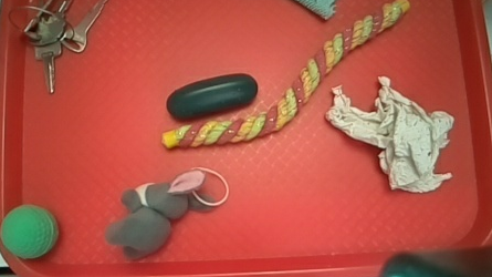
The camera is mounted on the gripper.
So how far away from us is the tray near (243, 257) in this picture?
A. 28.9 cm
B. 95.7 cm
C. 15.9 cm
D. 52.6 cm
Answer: A.
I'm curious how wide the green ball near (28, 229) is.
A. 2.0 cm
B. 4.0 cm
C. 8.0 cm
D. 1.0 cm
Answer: B.
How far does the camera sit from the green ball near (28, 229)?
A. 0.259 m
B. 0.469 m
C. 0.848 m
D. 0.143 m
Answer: A.
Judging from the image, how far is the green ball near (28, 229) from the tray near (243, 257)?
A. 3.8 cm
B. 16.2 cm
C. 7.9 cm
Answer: B.
